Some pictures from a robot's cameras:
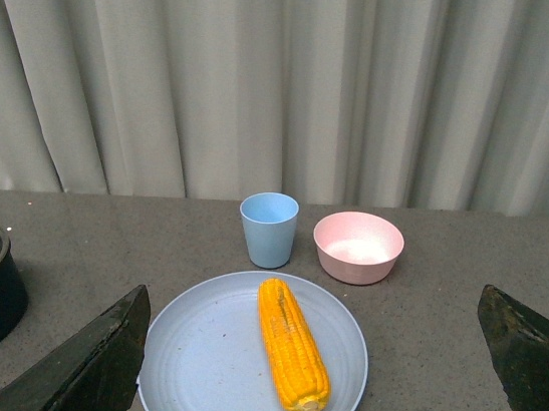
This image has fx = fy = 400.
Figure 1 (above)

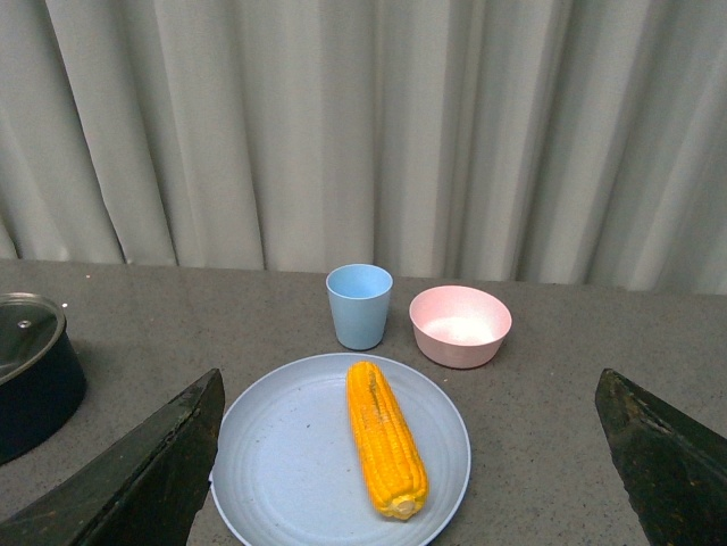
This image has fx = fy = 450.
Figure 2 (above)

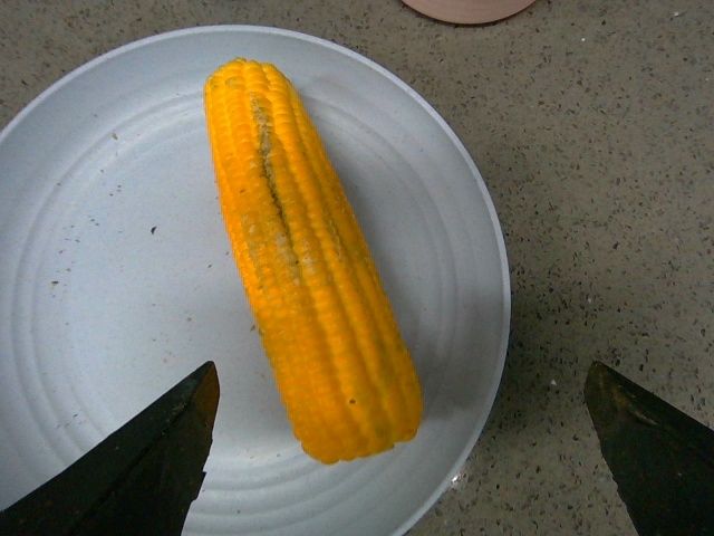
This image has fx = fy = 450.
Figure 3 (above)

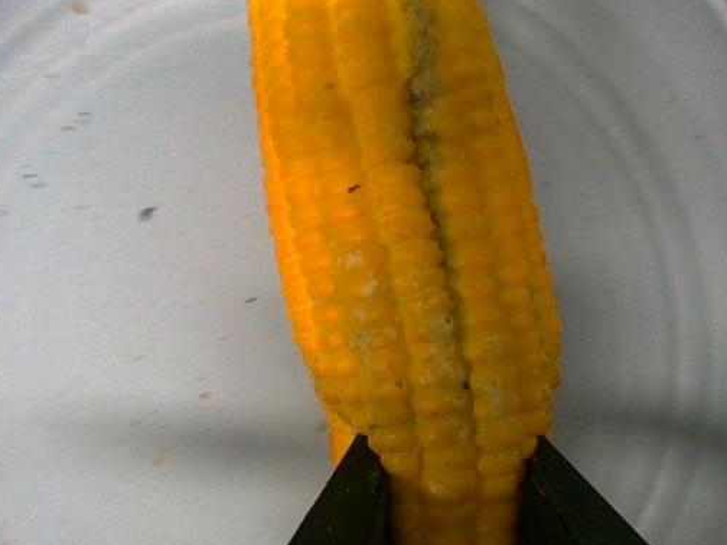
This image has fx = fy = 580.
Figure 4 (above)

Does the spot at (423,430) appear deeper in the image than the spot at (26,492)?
Nope

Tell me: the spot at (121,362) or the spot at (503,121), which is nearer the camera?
The spot at (503,121)

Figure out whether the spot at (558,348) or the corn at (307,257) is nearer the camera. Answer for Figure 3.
The corn at (307,257)

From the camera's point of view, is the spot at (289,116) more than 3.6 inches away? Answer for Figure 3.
Yep

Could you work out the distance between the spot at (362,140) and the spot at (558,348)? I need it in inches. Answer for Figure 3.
About 5.0 inches

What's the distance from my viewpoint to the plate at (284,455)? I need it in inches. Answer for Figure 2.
About 16.4 inches

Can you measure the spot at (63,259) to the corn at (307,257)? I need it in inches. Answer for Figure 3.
About 4.8 inches

